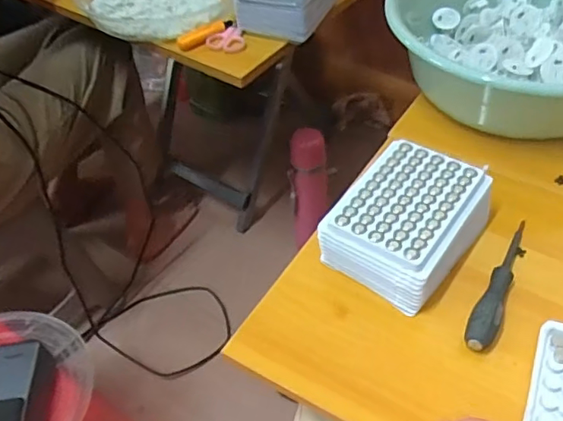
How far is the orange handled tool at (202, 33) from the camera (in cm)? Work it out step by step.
Edges: (178, 46), (232, 19)
Real size parallel to the image plane: about 7.6 cm
Size in pixels = sqrt((232 - 178)^2 + (46 - 19)^2) = 60 px
Focal length: about 540 px
Distance from the camera = focal length * real size / size in pixels = 540 * 7.6 / 60 = 68.4 cm
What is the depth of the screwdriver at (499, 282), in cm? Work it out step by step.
Edges: (525, 221), (472, 351)
Real size parallel to the image plane: about 11.5 cm
Size in pixels = sqrt((525 - 472)^2 + (351 - 221)^2) = 140 px
Distance from the camera = focal length * real size / size in pixels = 540 * 11.5 / 140 = 44.4 cm
